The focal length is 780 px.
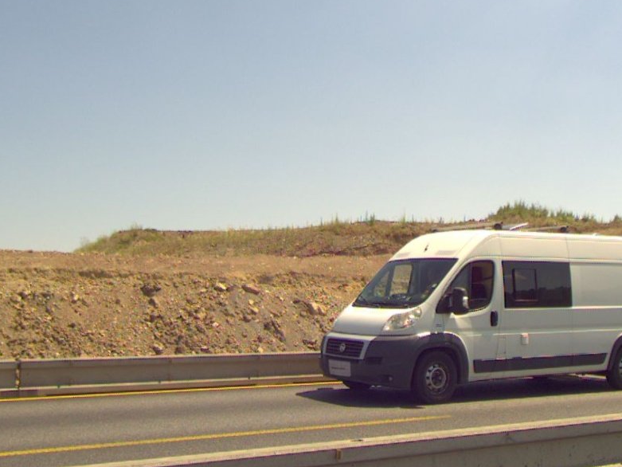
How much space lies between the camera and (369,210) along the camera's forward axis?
65834 mm

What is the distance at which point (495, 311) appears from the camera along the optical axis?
11.4m

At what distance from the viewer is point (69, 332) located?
15.8 meters

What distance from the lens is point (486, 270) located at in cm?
1155

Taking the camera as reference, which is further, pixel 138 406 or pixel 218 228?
pixel 218 228

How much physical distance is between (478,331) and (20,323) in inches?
364

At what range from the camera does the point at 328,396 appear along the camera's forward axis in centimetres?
1055

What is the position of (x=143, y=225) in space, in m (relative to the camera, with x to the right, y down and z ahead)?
(-15.18, -0.73, 71.28)

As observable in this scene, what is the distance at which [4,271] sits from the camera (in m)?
37.7

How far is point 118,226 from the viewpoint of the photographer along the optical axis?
7195 cm

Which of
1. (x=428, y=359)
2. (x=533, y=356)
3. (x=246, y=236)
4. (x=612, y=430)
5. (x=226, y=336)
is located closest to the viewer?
(x=612, y=430)

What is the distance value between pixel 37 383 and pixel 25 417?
7.93 ft

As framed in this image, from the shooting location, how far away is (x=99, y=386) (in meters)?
11.2

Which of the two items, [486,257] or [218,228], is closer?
[486,257]

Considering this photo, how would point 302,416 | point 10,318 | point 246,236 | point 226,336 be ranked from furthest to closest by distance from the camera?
point 246,236 > point 226,336 > point 10,318 > point 302,416

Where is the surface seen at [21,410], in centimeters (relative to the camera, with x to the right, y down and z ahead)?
(-334, 196, 889)

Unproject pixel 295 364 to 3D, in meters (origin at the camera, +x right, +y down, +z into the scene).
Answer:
(-0.26, 2.11, 13.05)

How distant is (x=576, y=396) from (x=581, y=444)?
4.94 m

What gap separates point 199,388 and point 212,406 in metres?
1.99

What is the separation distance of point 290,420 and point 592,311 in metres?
6.19

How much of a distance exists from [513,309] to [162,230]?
6212 cm

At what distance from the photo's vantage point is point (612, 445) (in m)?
6.46

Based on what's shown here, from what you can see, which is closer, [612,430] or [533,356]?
[612,430]
